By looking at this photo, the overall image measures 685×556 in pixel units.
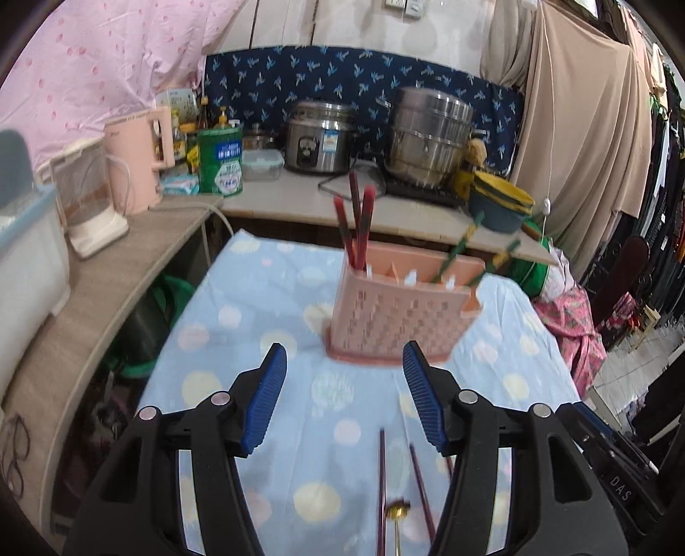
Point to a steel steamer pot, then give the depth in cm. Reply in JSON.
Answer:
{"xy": [428, 137], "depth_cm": 67.1}

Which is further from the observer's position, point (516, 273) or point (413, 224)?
point (516, 273)

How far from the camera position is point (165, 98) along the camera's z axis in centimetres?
65.4

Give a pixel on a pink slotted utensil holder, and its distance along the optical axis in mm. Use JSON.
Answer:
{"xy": [400, 308], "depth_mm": 274}

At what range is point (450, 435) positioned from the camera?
0.206 ft

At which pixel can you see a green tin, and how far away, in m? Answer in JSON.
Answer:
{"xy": [221, 161], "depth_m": 0.569}

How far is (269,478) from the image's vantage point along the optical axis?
7.93 inches

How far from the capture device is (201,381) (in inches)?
10.55

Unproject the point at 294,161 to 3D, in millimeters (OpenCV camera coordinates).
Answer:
(-166, -393, 820)

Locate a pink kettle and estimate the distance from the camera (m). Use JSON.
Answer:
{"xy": [137, 165], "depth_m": 0.423}

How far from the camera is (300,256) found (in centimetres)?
50.1

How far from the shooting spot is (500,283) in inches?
21.87

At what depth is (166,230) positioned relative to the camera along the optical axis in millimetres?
441

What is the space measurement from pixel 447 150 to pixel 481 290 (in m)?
0.458

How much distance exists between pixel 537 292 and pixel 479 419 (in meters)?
1.042

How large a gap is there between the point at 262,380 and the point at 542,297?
1074 millimetres

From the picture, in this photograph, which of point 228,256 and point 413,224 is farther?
point 413,224

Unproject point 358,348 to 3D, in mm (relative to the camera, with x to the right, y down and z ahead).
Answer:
(19, 89, 321)

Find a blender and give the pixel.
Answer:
[88,201]

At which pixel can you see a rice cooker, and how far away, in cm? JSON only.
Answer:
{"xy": [319, 139], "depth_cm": 76.4}

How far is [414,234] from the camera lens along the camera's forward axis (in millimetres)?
638

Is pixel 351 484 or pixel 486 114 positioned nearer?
pixel 351 484

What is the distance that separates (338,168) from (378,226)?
0.366 metres
